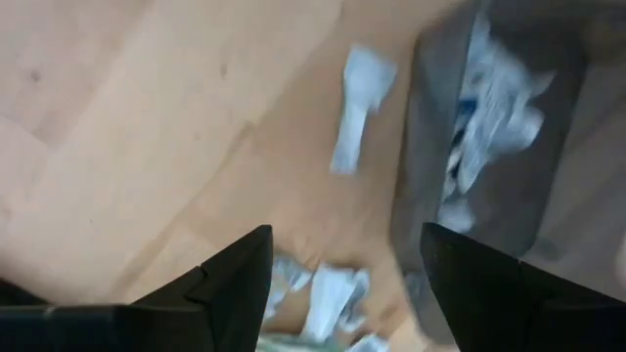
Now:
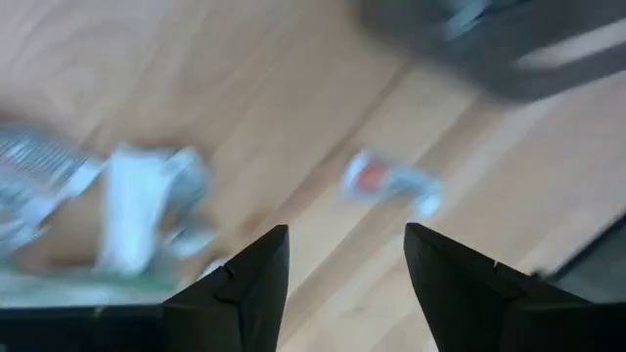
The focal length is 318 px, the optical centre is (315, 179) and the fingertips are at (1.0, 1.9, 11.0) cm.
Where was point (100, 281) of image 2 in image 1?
[300, 344]
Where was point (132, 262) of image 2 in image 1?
[320, 334]
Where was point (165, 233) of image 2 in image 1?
[340, 317]
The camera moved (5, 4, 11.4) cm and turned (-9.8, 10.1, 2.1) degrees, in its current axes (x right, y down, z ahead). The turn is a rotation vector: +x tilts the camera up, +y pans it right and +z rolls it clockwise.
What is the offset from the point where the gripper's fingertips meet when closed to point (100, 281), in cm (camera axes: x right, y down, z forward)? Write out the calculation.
Match in image 1: (300, 344)
Lens distortion: small
Corrected for the turn = (300, 344) rotated by (9.8, -10.1, -2.1) degrees = (251, 284)
Disparity in x = 251 - 100 = 151 px
Pixels from centre = 251 - 315 = -64 px
Depth = (focal length · move right - pixels from centre · move ahead) / disparity = (318 · 5 - (-64) · 11.4) / 151 = (1590 - (-729.6)) / 151 = 2319.6 / 151 = 15.4 cm
Right of the camera ≈ -10.6 cm
Down from the camera ≈ 5.0 cm
From the fingertips = (right, down, depth) - fingertips = (-10.6, 5.0, 15.4) - (1.0, 1.9, 11.0) = (-11.6, 3.1, 4.4) cm
Would the fingertips close on that exact spot? no
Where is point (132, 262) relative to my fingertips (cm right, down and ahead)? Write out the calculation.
Match in image 1: (320, 334)
Lens distortion: small
Corrected for the turn = (320, 334) rotated by (9.8, -10.1, -2.1) degrees = (269, 273)
Disparity in x = 269 - 132 = 137 px
Pixels from centre = 269 - 315 = -46 px
Depth = (focal length · move right - pixels from centre · move ahead) / disparity = (318 · 5 - (-46) · 11.4) / 137 = (1590 - (-524.4)) / 137 = 2114.4 / 137 = 15.4 cm
Right of the camera ≈ -9.0 cm
Down from the camera ≈ 4.1 cm
From the fingertips = (right, down, depth) - fingertips = (-9.0, 4.1, 15.4) - (1.0, 1.9, 11.0) = (-10.0, 2.2, 4.4) cm
Would the fingertips close on that exact spot? no
